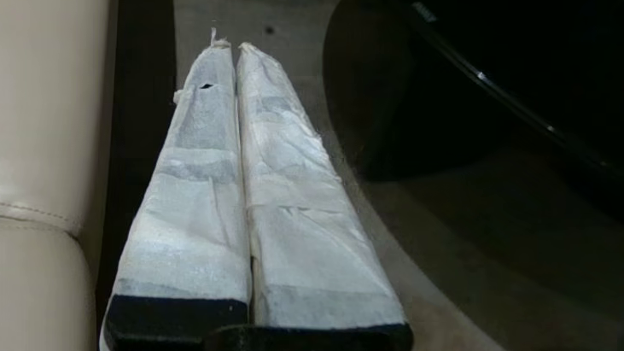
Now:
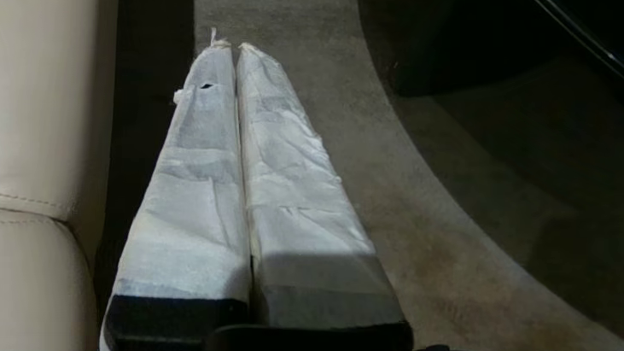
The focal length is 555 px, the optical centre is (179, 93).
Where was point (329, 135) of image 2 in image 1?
hidden
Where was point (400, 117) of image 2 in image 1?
[370, 199]
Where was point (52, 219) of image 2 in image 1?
[65, 232]
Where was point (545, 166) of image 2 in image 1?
[508, 245]
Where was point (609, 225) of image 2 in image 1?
[573, 300]
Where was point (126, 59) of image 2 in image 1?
[115, 146]
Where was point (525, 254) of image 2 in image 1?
[497, 328]
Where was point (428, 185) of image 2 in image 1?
[399, 263]
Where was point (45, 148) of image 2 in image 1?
[58, 173]
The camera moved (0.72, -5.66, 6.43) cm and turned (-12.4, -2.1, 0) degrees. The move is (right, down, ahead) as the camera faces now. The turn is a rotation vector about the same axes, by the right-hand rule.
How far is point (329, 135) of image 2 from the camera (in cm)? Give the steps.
Same point in image 1: hidden, so can't triangulate
Depth by eye ≈ 78.5 cm
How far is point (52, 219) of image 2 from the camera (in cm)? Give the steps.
Same point in image 1: (65, 232)
Lens distortion: small
With the camera's turn undone = (65, 232) rotated by (12.4, 2.1, 0) degrees = (89, 109)
Shift in y = 109 - 219 = -110 px
Pixels from centre = 109 - 93 = 16 px
Depth = (focal length · move down - pixels from centre · move ahead) / shift = (555 · (-5.66) - 16 · 6.43) / (-110) = (-3141.3 - 102.88) / (-110) = -3244.18 / (-110) = 29.5 cm
